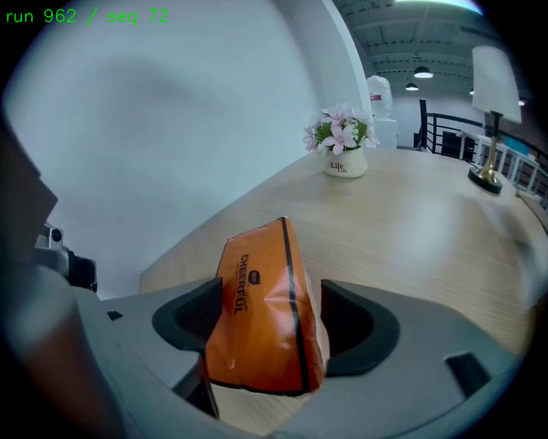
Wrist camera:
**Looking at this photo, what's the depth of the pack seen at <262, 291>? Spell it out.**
eight centimetres

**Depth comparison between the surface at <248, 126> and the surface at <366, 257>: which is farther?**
the surface at <248, 126>

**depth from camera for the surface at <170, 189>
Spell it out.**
thirty-one centimetres

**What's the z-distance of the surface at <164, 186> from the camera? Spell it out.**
thirty centimetres

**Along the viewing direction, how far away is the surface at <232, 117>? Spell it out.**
thirty-seven centimetres

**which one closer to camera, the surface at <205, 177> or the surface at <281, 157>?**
the surface at <205, 177>

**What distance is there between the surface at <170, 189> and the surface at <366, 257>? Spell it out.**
forty-six centimetres

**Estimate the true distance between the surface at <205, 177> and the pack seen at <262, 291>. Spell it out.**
thirty-nine centimetres

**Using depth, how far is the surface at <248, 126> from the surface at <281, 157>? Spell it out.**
twenty centimetres

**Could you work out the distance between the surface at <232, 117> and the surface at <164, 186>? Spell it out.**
thirty-one centimetres

